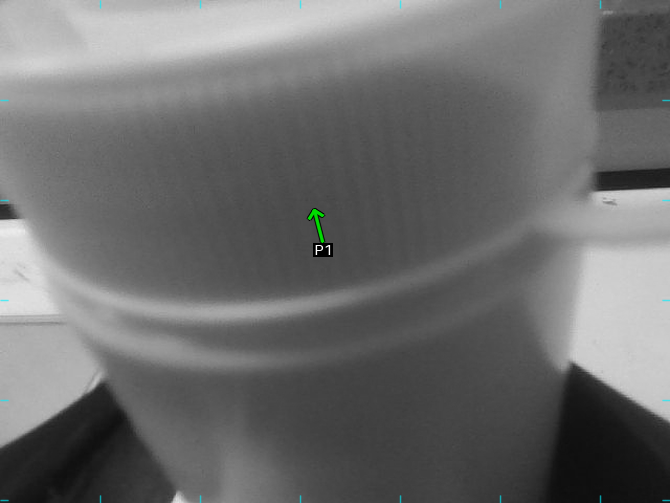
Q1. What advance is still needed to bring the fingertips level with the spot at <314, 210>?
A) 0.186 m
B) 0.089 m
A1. B)

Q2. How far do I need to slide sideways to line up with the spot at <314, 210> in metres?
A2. Left: 0.010 m

